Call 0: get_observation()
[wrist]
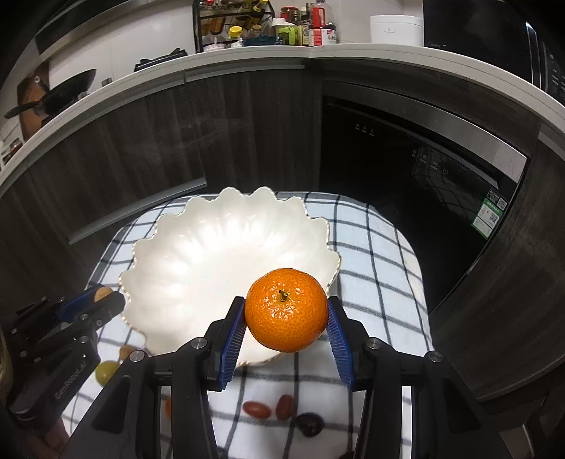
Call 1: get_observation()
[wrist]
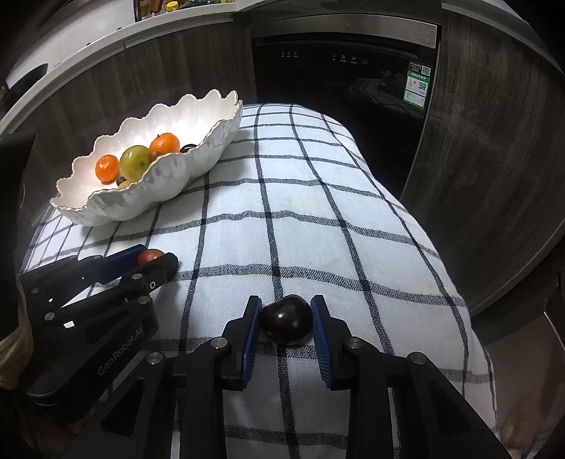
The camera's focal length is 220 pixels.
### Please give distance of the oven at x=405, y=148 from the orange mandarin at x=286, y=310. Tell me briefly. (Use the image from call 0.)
About 18.1 inches, straight-line.

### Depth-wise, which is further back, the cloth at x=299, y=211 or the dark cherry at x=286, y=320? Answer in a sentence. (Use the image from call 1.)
That would be the cloth.

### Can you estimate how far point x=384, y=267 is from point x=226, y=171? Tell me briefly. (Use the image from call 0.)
Around 22.1 inches, point to point.

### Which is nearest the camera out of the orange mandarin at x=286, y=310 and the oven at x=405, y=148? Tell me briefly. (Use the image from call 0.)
Should be the orange mandarin.

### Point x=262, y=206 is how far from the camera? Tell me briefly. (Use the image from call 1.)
Looks like 7.4 inches.

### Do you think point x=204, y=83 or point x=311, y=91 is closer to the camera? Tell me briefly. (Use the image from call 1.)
Closer: point x=311, y=91

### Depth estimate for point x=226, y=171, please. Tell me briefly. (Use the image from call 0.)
Roughly 26.0 inches from the viewpoint.

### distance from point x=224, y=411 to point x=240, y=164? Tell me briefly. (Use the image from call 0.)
Somewhere around 26.1 inches.

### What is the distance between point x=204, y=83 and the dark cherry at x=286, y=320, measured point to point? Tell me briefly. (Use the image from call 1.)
Around 30.3 inches.

